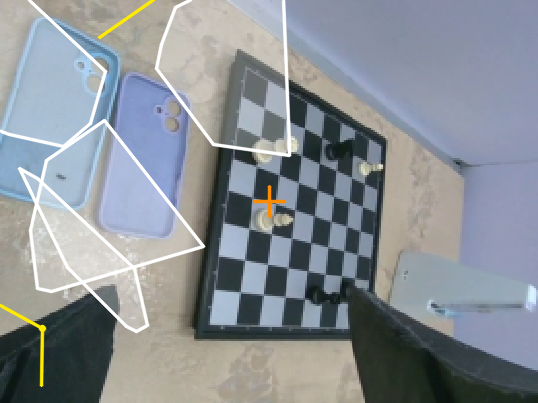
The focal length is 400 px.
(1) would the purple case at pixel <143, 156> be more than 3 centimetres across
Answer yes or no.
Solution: yes
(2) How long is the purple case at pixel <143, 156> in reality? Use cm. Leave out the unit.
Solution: 15.3
